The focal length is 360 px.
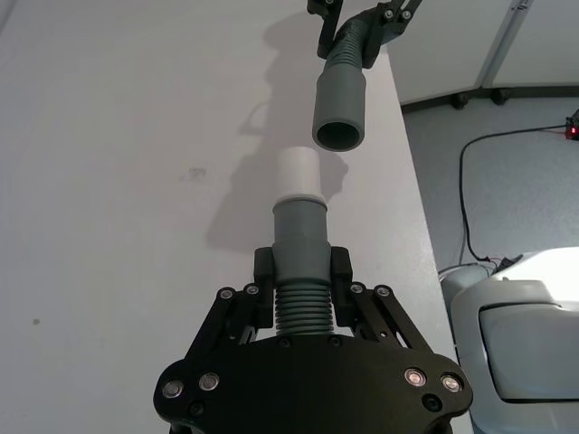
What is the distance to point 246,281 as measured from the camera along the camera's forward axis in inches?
11.01

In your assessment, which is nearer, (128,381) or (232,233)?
(128,381)

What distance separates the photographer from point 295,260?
16.1 centimetres

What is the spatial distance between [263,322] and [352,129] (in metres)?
0.11

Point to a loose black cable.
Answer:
(460, 186)

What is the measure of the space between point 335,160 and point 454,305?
0.60 m

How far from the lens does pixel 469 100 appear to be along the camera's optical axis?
140.1cm

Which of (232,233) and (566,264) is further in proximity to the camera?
(566,264)

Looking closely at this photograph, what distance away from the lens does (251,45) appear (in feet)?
1.25

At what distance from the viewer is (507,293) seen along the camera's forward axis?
0.71 m

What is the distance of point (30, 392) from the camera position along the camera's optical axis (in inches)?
9.93

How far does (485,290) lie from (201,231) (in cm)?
65.9

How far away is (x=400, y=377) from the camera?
10.8 centimetres

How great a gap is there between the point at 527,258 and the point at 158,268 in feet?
2.74

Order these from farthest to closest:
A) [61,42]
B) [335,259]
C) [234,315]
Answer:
1. [61,42]
2. [335,259]
3. [234,315]

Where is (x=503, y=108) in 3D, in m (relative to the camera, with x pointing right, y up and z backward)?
(0.838, 0.426, -1.375)

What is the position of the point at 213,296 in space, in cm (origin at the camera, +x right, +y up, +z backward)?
(-5.9, -6.1, -27.7)

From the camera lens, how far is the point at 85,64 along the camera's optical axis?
39.3cm
